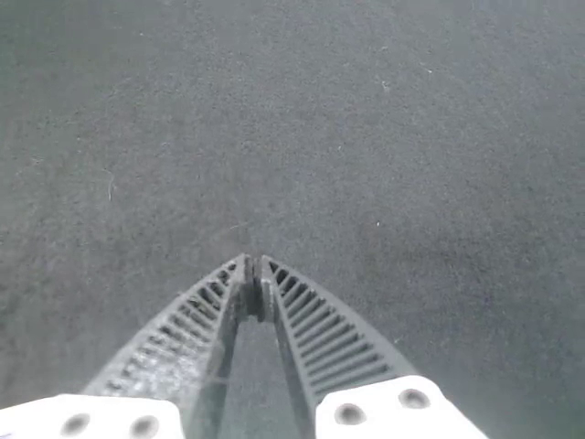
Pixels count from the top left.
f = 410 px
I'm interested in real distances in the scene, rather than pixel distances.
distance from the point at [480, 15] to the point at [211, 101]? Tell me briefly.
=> I'd say 0.168 m.
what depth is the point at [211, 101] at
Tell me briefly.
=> 0.239 m, roughly.
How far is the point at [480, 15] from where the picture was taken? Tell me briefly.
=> Estimated at 0.249 m.
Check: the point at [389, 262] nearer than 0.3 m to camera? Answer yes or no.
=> yes
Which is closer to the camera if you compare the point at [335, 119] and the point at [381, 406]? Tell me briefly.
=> The point at [381, 406], it seems.
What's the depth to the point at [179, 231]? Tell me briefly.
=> About 0.209 m.
